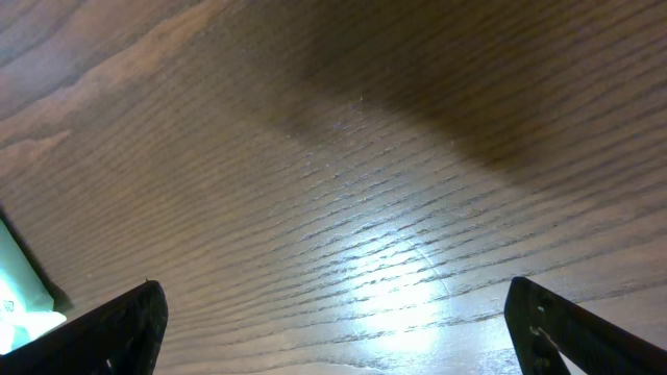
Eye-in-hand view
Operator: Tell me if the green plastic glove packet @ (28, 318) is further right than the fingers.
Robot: no
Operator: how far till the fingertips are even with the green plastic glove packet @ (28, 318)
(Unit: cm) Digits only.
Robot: 8.8
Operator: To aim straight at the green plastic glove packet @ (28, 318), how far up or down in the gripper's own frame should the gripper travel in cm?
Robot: 9.6 down
